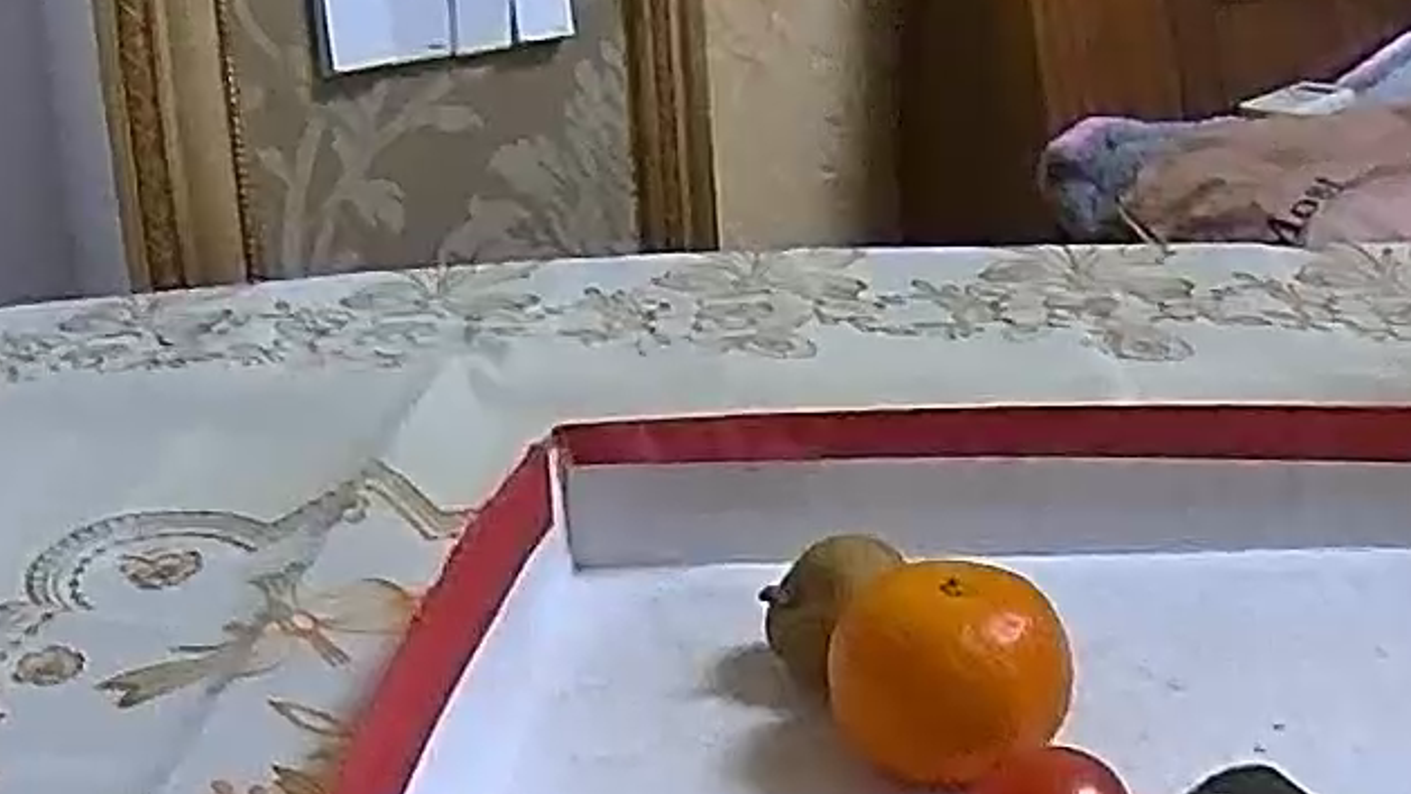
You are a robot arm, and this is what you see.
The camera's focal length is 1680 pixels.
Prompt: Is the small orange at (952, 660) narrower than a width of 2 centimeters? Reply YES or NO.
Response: NO

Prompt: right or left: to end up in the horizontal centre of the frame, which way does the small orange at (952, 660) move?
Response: left

